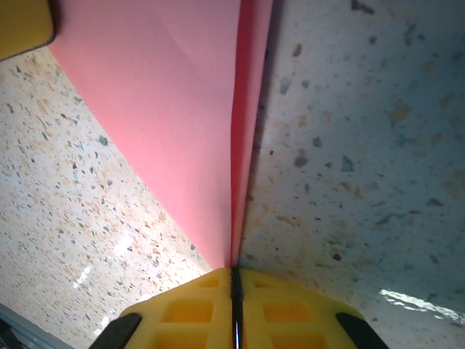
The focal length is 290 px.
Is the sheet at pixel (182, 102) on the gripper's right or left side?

left

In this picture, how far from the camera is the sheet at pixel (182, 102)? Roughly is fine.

70 millimeters

